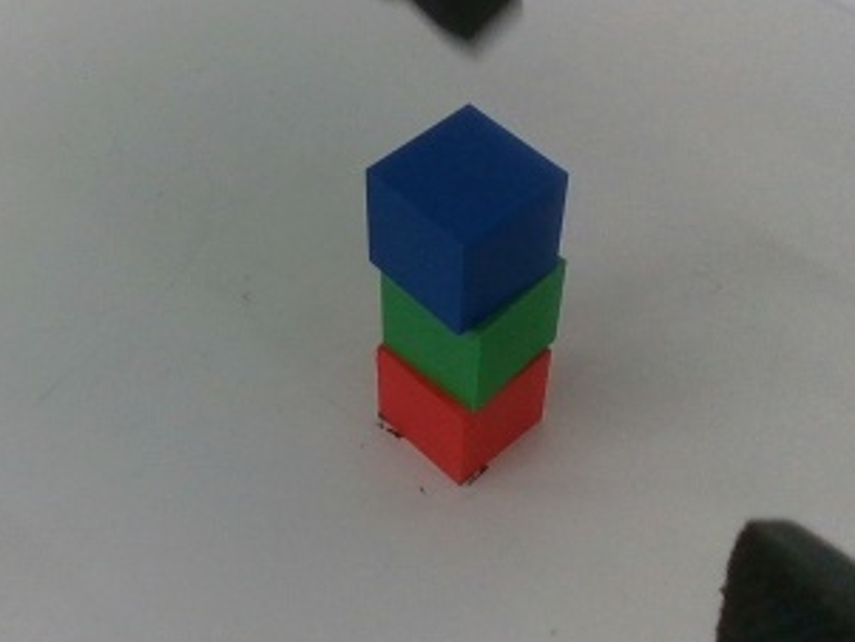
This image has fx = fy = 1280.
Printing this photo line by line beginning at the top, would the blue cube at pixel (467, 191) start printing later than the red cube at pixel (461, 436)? no
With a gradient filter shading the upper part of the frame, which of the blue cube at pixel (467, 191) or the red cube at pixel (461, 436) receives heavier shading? the blue cube
